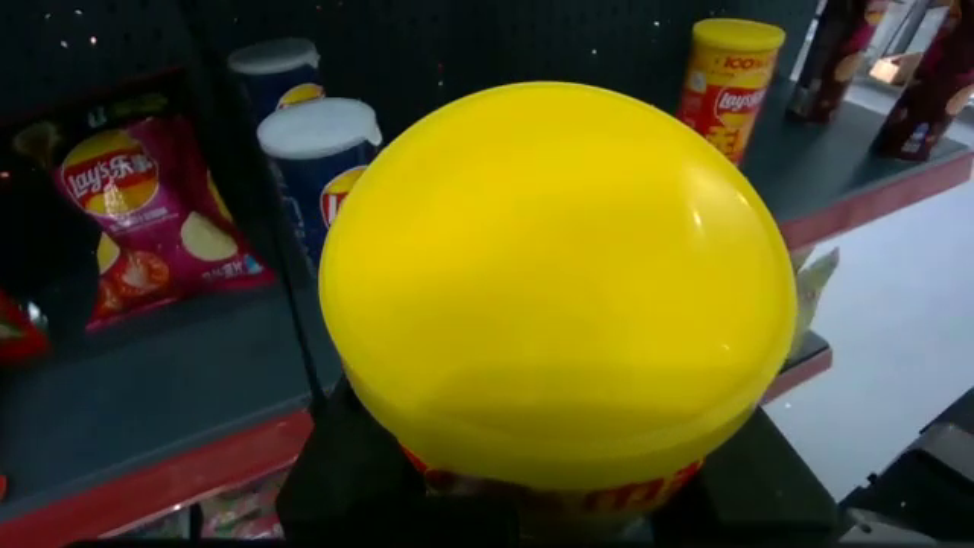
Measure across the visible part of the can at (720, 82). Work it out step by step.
True span ≈ 6.6 cm
Endpoints: (688, 72), (763, 97)
Span in pixels = √((763 - 688)² + (97 - 72)²) = 79 px
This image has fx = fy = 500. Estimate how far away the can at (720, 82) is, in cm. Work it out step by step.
Distance from the camera = focal length · true span / span in pixels = 500 · 6.6 / 79 = 41.8 cm
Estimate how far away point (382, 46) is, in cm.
54.1
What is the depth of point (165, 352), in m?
0.423
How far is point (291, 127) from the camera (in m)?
0.287
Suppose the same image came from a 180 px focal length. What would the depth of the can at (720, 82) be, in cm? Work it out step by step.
Distance from the camera = focal length · true span / span in pixels = 180 · 6.6 / 79 = 15.0 cm
